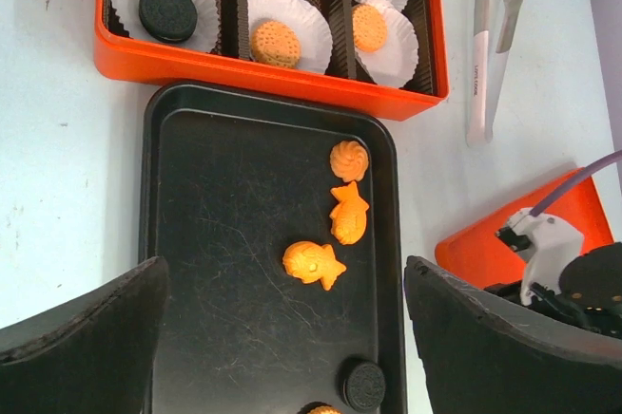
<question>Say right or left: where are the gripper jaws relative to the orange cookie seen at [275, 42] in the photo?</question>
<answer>Right</answer>
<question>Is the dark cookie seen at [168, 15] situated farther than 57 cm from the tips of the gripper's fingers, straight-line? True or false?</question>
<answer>False</answer>
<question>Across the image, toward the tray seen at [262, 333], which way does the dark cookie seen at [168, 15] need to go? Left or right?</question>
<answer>Right</answer>
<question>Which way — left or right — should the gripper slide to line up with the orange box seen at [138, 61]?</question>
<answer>Left</answer>
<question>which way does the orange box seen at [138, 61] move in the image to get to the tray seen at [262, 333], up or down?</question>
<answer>Down</answer>
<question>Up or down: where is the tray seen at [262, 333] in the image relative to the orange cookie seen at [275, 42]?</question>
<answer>Down</answer>
